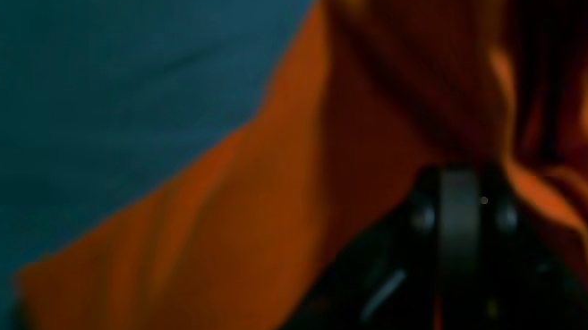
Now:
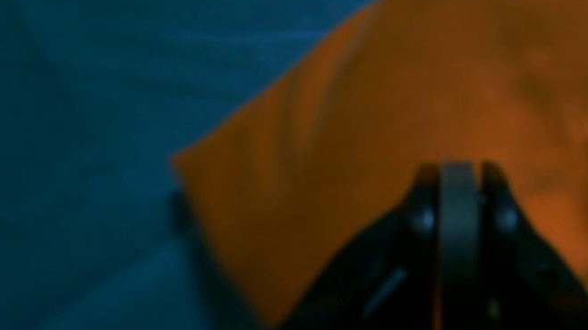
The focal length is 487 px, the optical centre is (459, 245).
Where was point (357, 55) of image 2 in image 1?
[239, 166]
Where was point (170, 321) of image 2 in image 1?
out of view
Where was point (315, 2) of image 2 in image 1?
[191, 109]
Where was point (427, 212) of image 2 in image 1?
on the gripper
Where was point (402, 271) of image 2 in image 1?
on the gripper
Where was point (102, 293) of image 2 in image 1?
out of view
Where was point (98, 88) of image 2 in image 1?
out of view
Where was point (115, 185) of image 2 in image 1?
out of view
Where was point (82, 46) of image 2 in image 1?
out of view
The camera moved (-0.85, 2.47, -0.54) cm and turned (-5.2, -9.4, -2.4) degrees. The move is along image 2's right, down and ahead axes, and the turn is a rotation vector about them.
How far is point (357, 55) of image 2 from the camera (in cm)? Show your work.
Same point in image 1: (239, 166)
Lens distortion: small
Corrected for the turn = (239, 166) rotated by (5.2, 9.4, 2.4) degrees = (330, 118)
Disparity in y = 118 − 55 = 63 px
Pixels from centre = 118 − 245 = -127 px
Depth = (focal length × move down − pixels from centre × move ahead) / disparity = (487 × 2.47 − (-127) × (-0.54)) / 63 = (1202.89 − 68.58) / 63 = 1134.31 / 63 = 18.0 cm
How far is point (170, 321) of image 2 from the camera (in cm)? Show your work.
Same point in image 1: out of view, so can't triangulate
Depth by eye ≈ 19.5 cm
